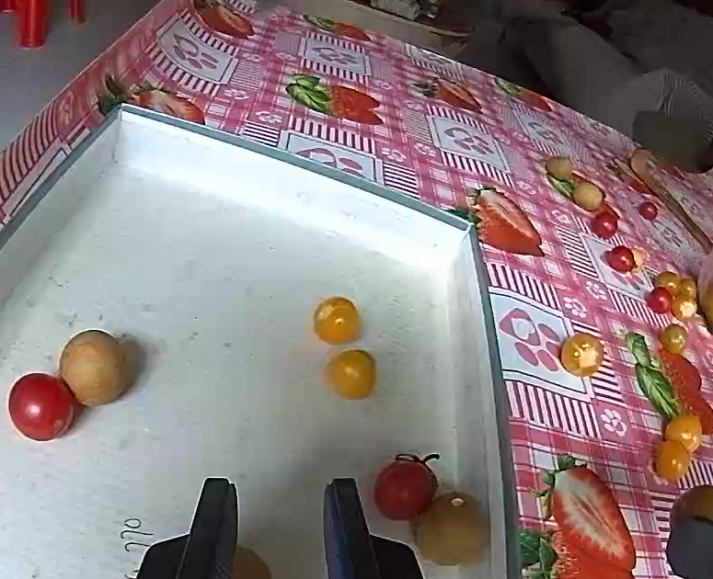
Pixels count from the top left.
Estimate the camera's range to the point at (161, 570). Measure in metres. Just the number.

0.084

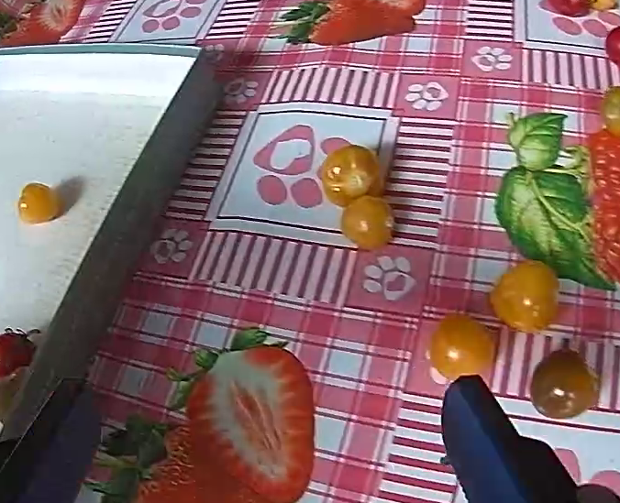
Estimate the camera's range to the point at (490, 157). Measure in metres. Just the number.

0.226

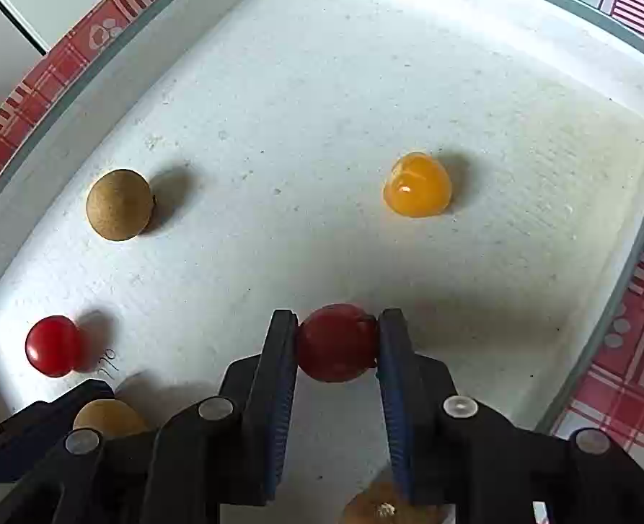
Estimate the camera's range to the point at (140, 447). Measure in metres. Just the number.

0.077

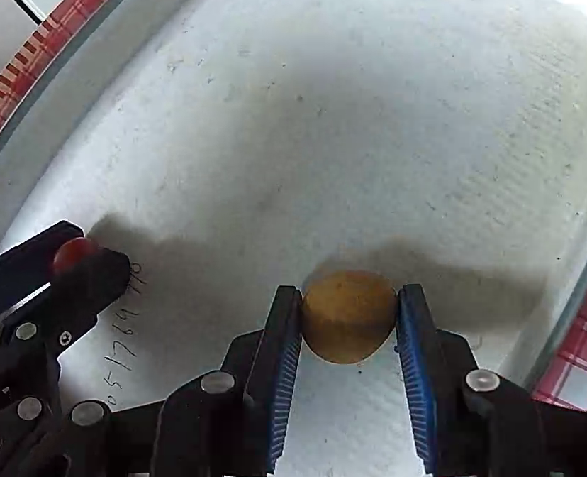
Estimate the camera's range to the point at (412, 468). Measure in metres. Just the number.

0.115

